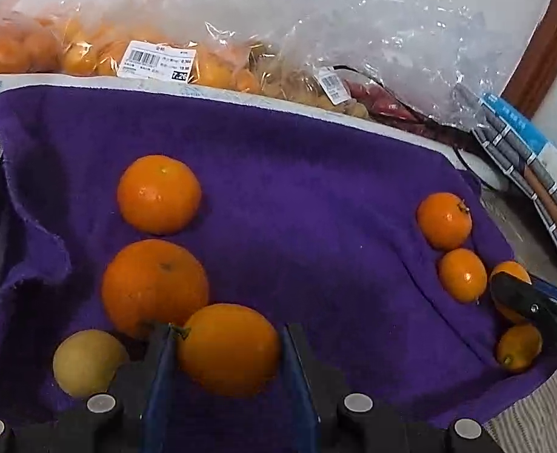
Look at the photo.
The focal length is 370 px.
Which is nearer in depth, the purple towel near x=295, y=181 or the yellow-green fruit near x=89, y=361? the yellow-green fruit
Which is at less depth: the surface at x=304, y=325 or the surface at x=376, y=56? the surface at x=304, y=325
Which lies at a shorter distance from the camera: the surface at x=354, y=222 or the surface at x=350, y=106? the surface at x=354, y=222
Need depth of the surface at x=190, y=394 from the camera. 5.1 inches
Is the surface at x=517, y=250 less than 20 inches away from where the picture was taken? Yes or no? yes
